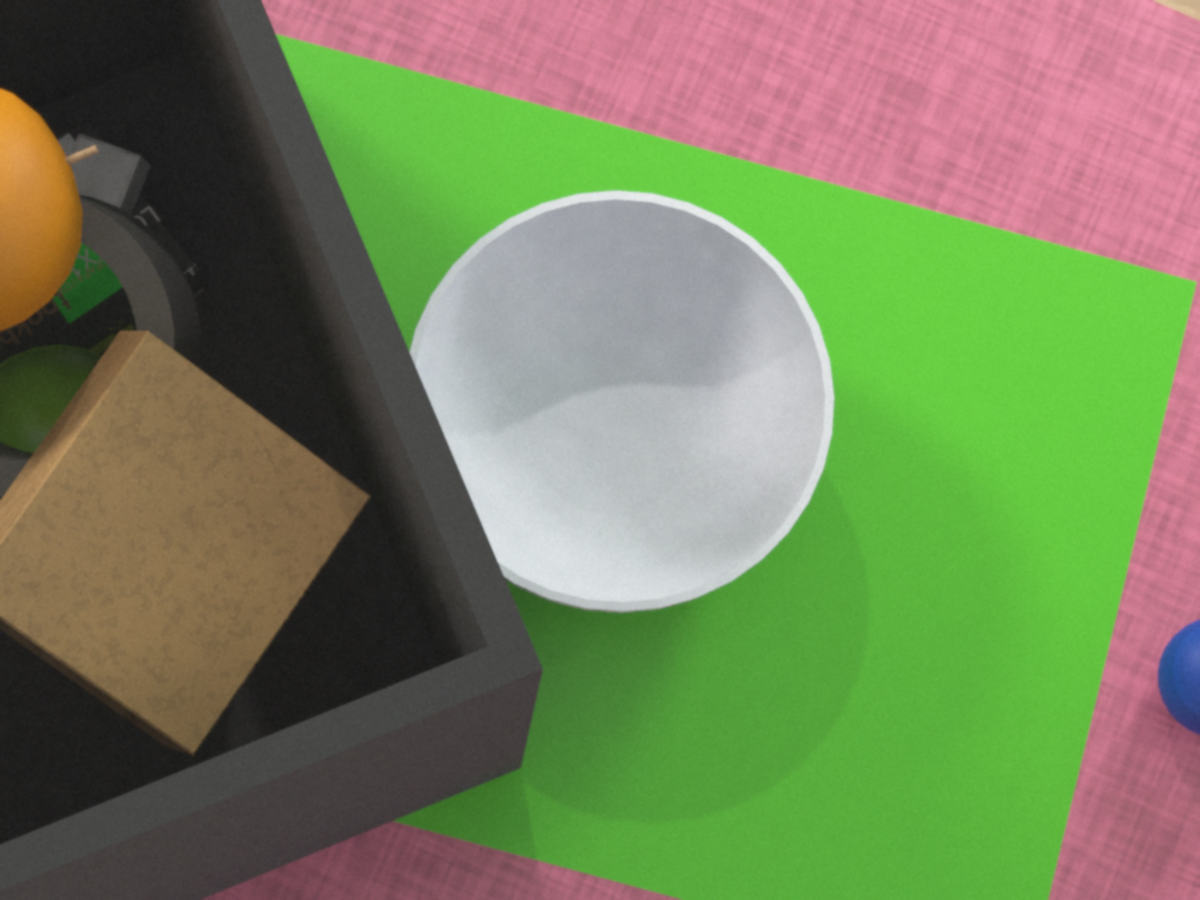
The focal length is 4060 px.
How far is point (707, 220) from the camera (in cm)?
140.8
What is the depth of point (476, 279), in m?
1.418
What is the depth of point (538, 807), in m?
1.424
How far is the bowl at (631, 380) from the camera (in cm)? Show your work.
Physical size ≈ 14.6 cm
Edges: (555, 200), (718, 586)
Size in the image = √((718 - 555)² + (586 - 200)²) = 419 px
Depth = focal length × physical size / size in the image = 4060 × 14.6 / 419 = 141.5 cm
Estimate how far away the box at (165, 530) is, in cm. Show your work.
Physical size ≈ 10.1 cm
Edges: (64, 674), (251, 409)
Size in the image = √((251 - 64)² + (674 - 409)²) = 324 px
Depth = focal length × physical size / size in the image = 4060 × 10.1 / 324 = 126.6 cm
